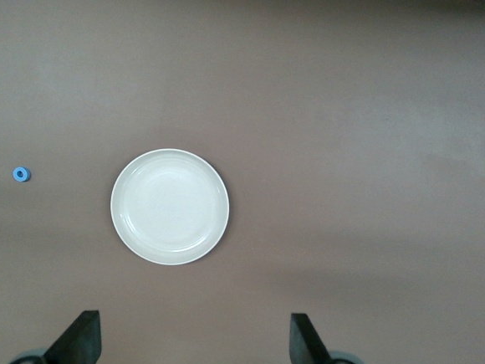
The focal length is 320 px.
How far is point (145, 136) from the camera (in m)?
0.55
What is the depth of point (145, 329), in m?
0.60
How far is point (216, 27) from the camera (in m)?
0.52
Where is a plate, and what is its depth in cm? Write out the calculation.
Location: (170, 198)
Endpoints: (110, 207), (228, 207)
Apparent size = 228 - 110 = 118 px
Actual size ~ 19.9 cm
Distance = focal length * actual size / apparent size = 320 * 19.9 / 118 = 54.0 cm
